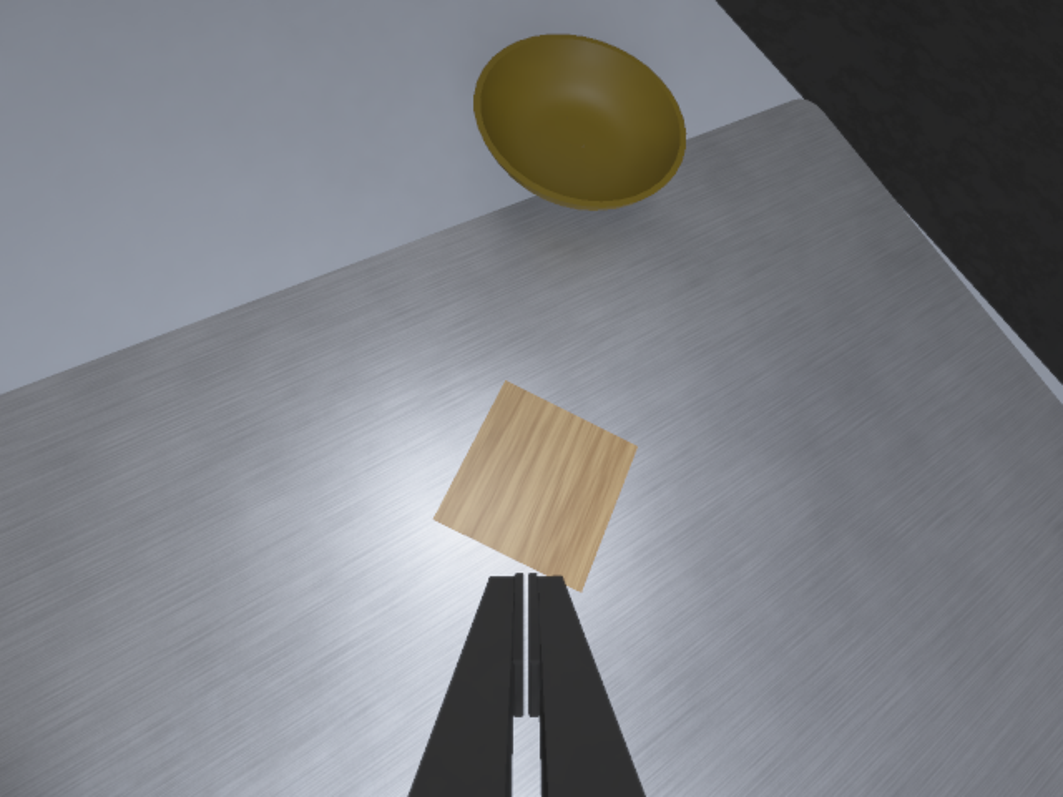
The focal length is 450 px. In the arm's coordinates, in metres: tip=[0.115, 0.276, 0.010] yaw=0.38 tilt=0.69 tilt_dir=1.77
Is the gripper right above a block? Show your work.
Block: pixel (538, 485)
Going straight down, the gripper lands at: (493, 564)
Error right in the picture ≈ 0.010 m
Error up in the picture ≈ 0.024 m
Picture right, in the arm's axes = (cos(yaw), sin(yaw)) = (cos(0.38), sin(0.38)) = (0.929, 0.371)
Picture up, in the arm's axes = (-sin(yaw), cos(yaw)) = (-0.371, 0.929)
Move = error right * picture right + error up * picture up = 0.010 * (0.929, 0.371) + 0.024 * (-0.371, 0.929) = (0.000, 0.026) m
Goal = tip + move = (0.115, 0.276) + (0.000, 0.026) = (0.115, 0.302) m
Length of the move = sqrt(0.000^2 + 0.026^2) = 0.026 m
Lined up (within 0.02 m)? 0.026 >= 0.02, so no
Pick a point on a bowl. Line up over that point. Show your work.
Bowl: pixel (578, 122)
Going straight down, the gripper lands at: (493, 564)
Error right in the picture ≈ 0.040 m
Error up in the picture ≈ 0.208 m
Picture right, in the arm's axes = (cos(yaw), sin(yaw)) = (cos(0.38), sin(0.38)) = (0.929, 0.371)
Picture up, in the arm's axes = (-sin(yaw), cos(yaw)) = (-0.371, 0.929)
Move = error right * picture right + error up * picture up = 0.040 * (0.929, 0.371) + 0.208 * (-0.371, 0.929) = (-0.040, 0.208) m
Goal = tip + move = (0.115, 0.276) + (-0.040, 0.208) = (0.075, 0.484) m
Length of the move = sqrt((-0.040)^2 + 0.208^2) = 0.212 m
Lined up already (within 0.02 m)? 0.212 >= 0.02, so no
